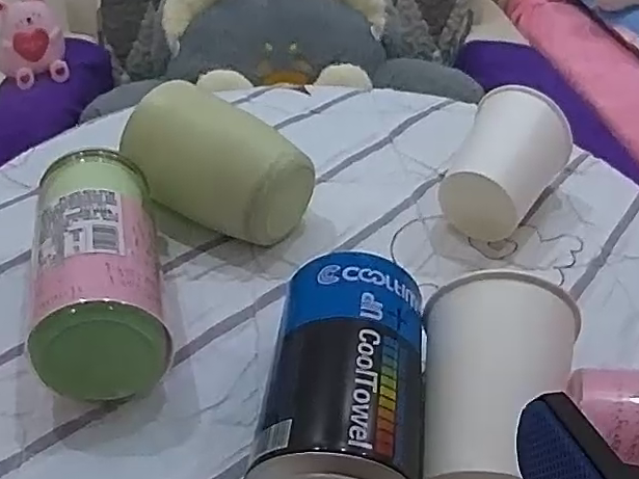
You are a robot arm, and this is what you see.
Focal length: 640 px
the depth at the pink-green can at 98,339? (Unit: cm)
26.7 cm
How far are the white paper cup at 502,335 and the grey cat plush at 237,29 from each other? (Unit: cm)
80.6 cm
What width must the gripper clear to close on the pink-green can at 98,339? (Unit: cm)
6.0 cm
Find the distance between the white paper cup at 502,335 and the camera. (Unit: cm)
23.6 cm
